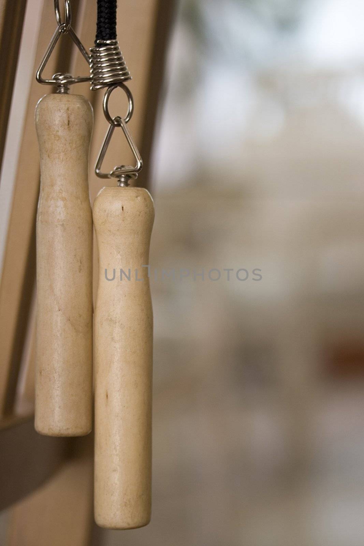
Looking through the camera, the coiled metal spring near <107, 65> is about 33.0 centimetres away.
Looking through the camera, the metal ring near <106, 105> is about 33.8 centimetres away.
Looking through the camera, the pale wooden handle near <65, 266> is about 32.6 centimetres away.
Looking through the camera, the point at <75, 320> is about 32.7 centimetres away.
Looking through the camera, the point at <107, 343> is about 32.8 centimetres away.
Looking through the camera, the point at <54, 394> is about 32.4 centimetres away.
